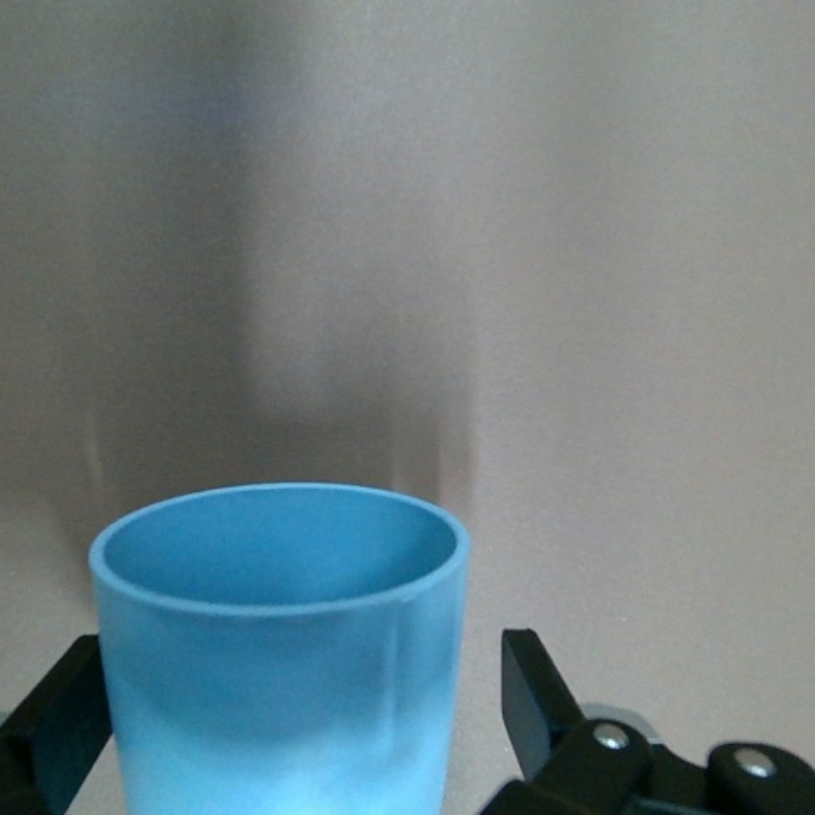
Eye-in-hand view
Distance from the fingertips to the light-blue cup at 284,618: 6.1 centimetres.
